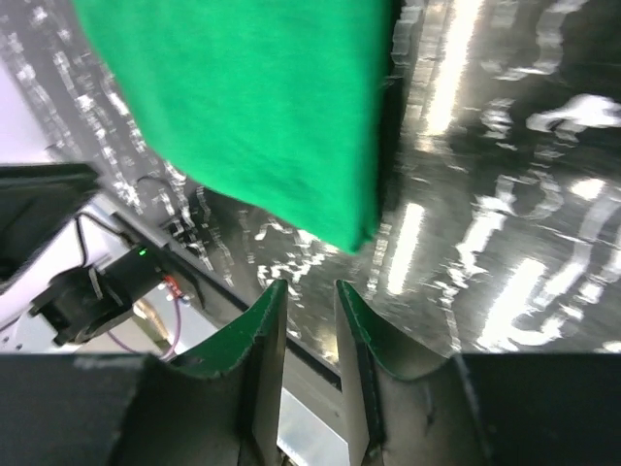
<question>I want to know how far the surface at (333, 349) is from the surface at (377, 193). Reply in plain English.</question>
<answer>The 3D distance between the surface at (333, 349) and the surface at (377, 193) comes to 0.196 m.</answer>
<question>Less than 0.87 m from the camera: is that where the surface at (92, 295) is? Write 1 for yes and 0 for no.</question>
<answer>1</answer>
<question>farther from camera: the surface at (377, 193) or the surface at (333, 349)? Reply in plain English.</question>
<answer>For the surface at (377, 193) versus the surface at (333, 349), the deeper object is the surface at (333, 349).</answer>
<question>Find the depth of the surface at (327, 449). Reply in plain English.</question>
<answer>The depth at the surface at (327, 449) is 0.558 m.</answer>
